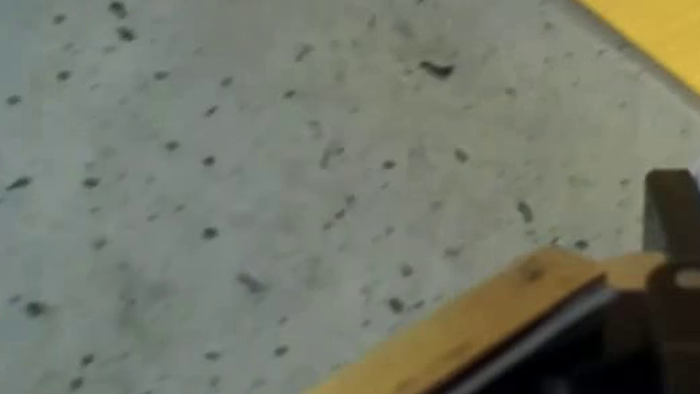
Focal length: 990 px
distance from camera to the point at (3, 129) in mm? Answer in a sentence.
I'd say 235 millimetres.
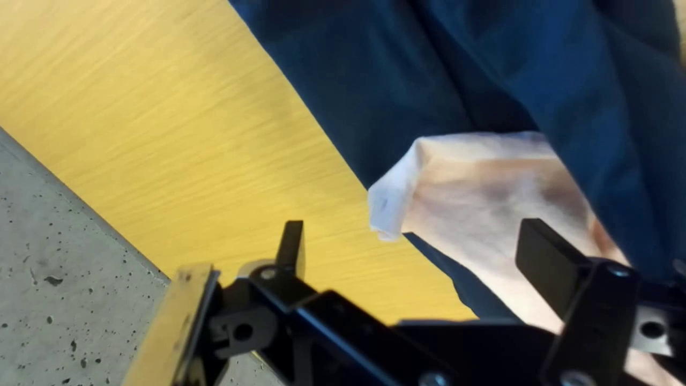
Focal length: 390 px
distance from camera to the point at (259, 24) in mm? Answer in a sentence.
I'd say 177 millimetres.
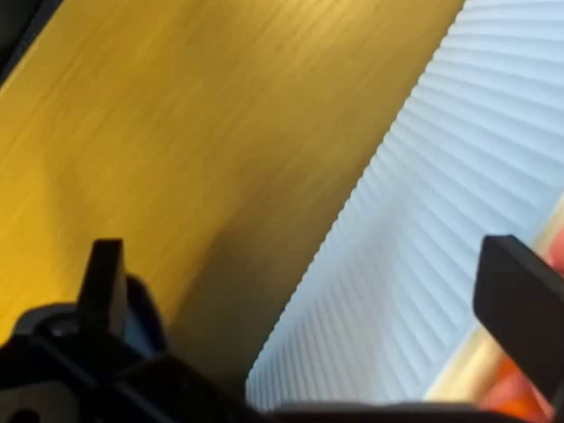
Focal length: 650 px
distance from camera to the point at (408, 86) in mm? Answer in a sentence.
I'd say 326 millimetres.
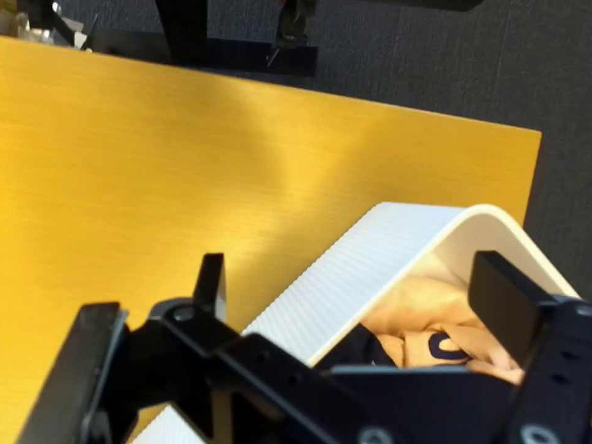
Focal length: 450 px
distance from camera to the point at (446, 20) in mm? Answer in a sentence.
I'd say 1278 millimetres.
